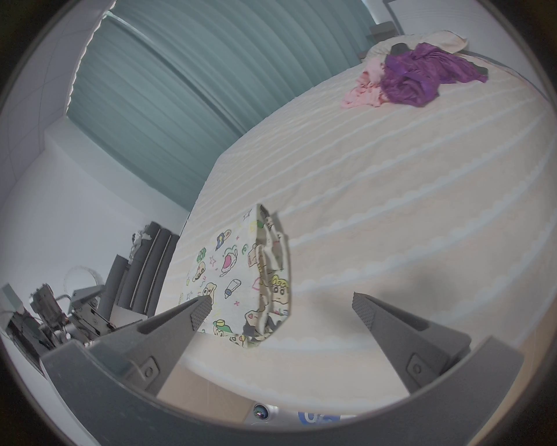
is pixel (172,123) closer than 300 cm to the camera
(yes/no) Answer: Yes
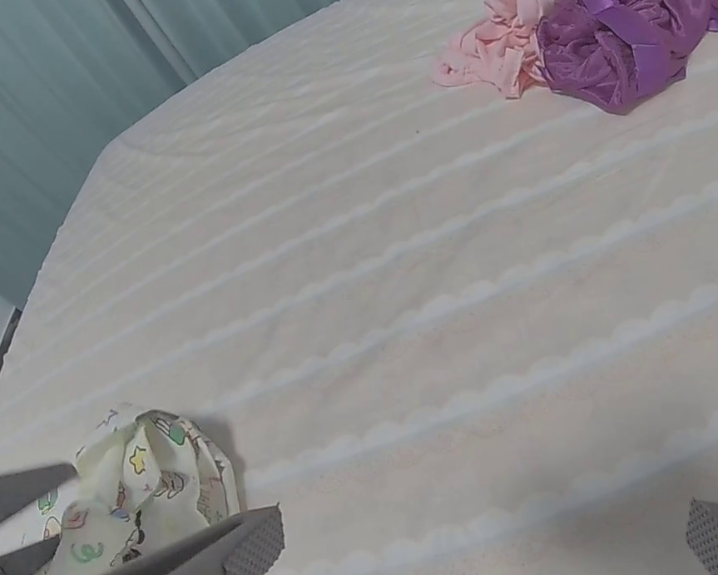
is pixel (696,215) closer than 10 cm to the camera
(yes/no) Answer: No
